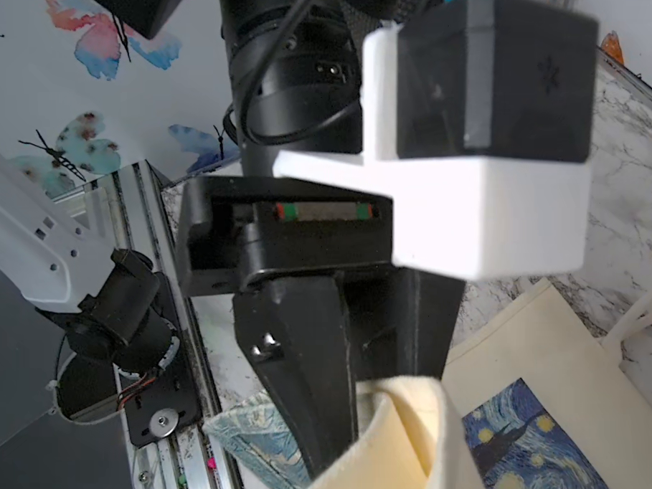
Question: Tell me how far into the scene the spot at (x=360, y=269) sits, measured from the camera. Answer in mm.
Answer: It's about 153 mm away.

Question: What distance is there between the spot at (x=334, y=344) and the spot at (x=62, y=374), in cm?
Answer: About 54.0 cm, straight-line.

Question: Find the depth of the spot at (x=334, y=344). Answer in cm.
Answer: Close to 14.6 cm.

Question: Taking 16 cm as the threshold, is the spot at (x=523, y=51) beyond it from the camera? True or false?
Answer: false

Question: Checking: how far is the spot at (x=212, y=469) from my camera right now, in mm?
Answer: 500 mm, roughly.

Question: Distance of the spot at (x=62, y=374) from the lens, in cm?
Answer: It's about 59.1 cm away.

